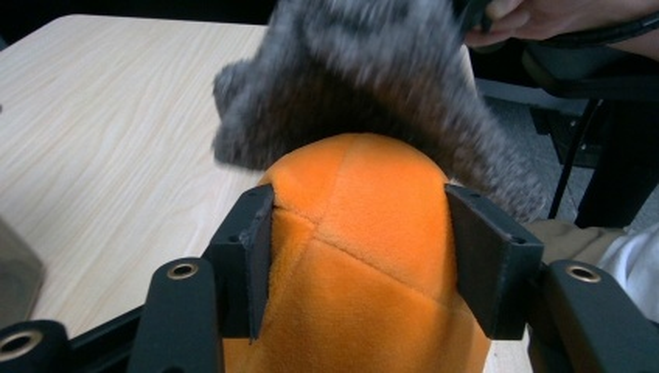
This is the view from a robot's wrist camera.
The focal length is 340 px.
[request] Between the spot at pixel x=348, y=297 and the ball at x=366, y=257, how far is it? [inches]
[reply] 0.4 inches.
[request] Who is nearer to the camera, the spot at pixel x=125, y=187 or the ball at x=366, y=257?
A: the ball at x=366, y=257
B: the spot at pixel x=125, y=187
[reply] A
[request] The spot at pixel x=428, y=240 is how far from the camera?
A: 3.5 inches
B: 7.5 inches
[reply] A
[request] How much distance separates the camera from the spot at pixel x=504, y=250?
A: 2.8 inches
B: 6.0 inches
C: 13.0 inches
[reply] A
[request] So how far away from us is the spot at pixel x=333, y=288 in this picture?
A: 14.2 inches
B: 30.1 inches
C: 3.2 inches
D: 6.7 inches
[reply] C
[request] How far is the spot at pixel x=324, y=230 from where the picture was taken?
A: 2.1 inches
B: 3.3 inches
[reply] B
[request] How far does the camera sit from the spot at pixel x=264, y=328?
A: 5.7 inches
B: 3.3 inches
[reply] B
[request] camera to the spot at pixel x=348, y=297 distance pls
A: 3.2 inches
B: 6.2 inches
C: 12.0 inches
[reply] A
